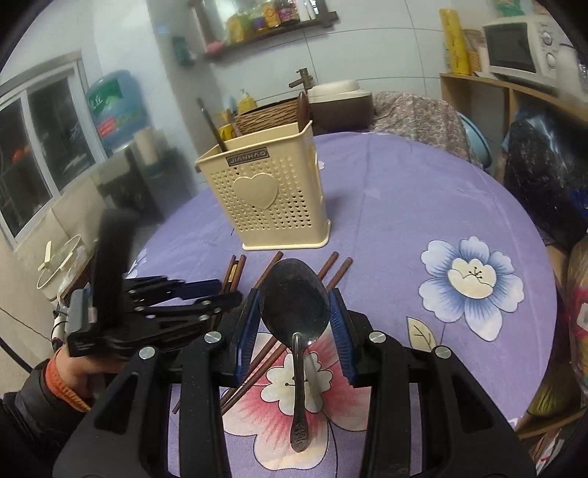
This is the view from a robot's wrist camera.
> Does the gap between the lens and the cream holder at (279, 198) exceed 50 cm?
No
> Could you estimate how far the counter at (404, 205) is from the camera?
32 cm
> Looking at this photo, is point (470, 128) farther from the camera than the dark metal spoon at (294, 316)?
Yes
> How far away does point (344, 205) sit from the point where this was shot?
36 cm
